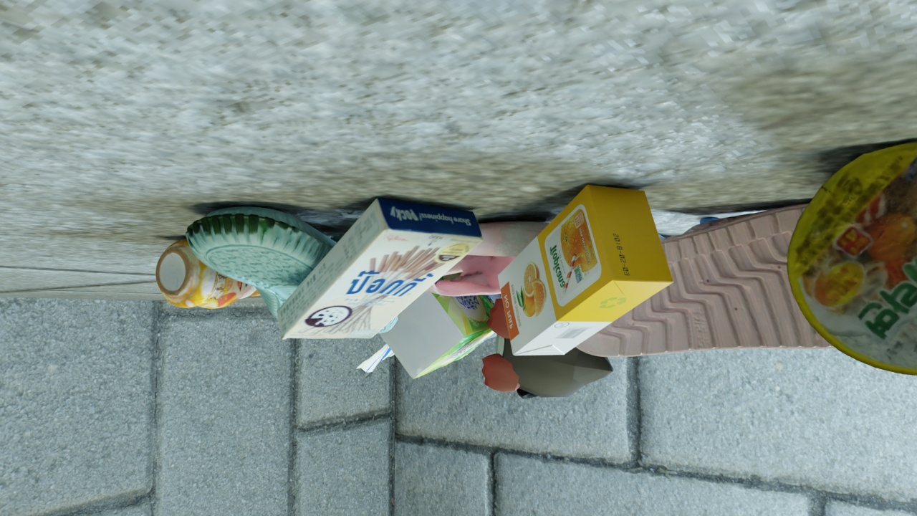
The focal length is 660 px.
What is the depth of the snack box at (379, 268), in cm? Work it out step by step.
Edge pixels: (295, 338), (444, 206)
Physical size across the line of sight: about 14.1 cm
Size in pixels = sqrt((444 - 295)^2 + (338 - 206)^2) = 199 px
Depth = focal length * physical size / size in pixels = 660 * 14.1 / 199 = 46.8 cm
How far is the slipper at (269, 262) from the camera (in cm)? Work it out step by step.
Edge pixels: (194, 220), (292, 294)
Physical size across the line of sight: about 10.1 cm
Size in pixels = sqrt((292 - 194)^2 + (294 - 220)^2) = 123 px
Depth = focal length * physical size / size in pixels = 660 * 10.1 / 123 = 54.2 cm
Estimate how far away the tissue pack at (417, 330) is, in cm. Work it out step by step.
Edge pixels: (356, 368), (494, 298)
Physical size across the line of sight: about 18.5 cm
Size in pixels = sqrt((494 - 356)^2 + (368 - 298)^2) = 155 px
Depth = focal length * physical size / size in pixels = 660 * 18.5 / 155 = 78.8 cm
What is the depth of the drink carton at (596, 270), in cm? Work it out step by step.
Edge pixels: (506, 318), (653, 219)
Physical size across the line of sight: about 10.9 cm
Size in pixels = sqrt((653 - 506)^2 + (318 - 219)^2) = 177 px
Depth = focal length * physical size / size in pixels = 660 * 10.9 / 177 = 40.6 cm
